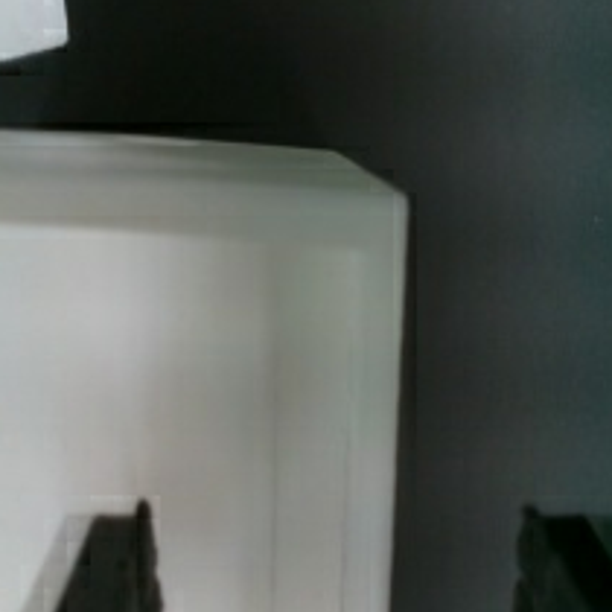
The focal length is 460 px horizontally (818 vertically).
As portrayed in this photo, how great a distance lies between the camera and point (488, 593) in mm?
202

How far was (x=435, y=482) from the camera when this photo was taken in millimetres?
196

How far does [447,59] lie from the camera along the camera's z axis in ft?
0.57

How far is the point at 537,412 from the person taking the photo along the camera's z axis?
0.635ft

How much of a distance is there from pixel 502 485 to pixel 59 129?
0.19 m

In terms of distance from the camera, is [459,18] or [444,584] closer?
[459,18]

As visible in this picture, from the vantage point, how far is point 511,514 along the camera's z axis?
19.9 centimetres

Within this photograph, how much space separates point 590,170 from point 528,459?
0.230 feet

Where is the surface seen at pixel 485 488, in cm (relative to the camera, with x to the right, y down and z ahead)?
(7.6, 4.4, 19.7)

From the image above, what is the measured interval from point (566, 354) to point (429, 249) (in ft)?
0.21

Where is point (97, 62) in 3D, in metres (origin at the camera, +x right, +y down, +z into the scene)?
(-0.077, -0.051, 0.170)

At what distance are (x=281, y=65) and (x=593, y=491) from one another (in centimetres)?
16.5

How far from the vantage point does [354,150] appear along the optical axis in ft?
0.58

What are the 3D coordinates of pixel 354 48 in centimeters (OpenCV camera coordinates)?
(1.8, -5.5, 17.3)

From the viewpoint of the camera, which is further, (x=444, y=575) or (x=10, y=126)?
(x=444, y=575)

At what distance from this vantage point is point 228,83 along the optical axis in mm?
173

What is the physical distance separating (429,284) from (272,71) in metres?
0.08

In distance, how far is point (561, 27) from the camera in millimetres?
176

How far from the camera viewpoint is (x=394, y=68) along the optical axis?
6.88 inches
